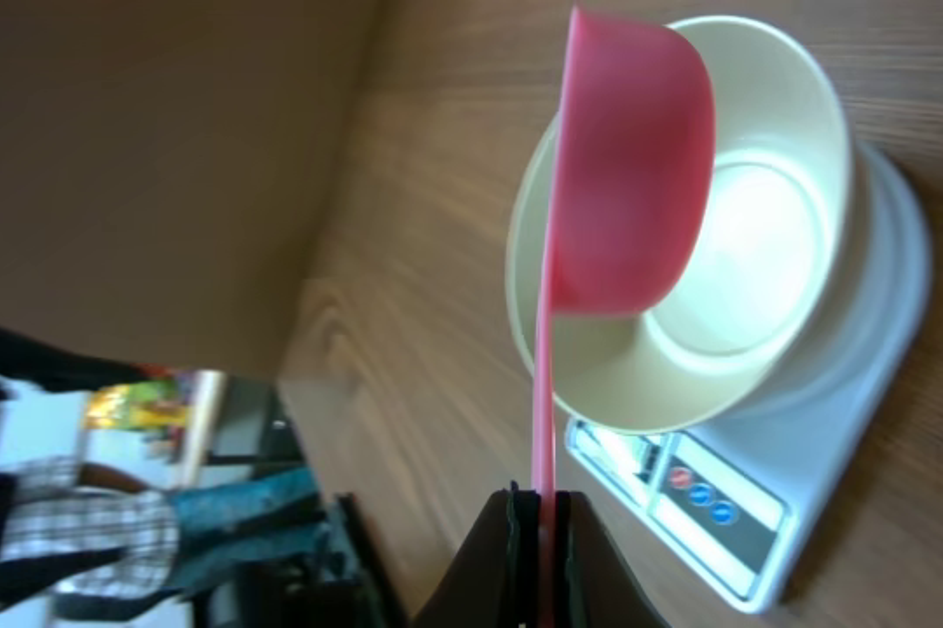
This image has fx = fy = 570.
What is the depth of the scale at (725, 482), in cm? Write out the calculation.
Physical size ≈ 18.2 cm
Edges: (653, 530), (929, 268)
Size in pixels = √((929 − 653)² + (530 − 268)²) = 381 px
Distance = focal length × physical size / size in pixels = 570 × 18.2 / 381 = 27.2 cm
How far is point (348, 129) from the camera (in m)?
0.861
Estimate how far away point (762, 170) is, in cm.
25.1
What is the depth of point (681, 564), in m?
0.306
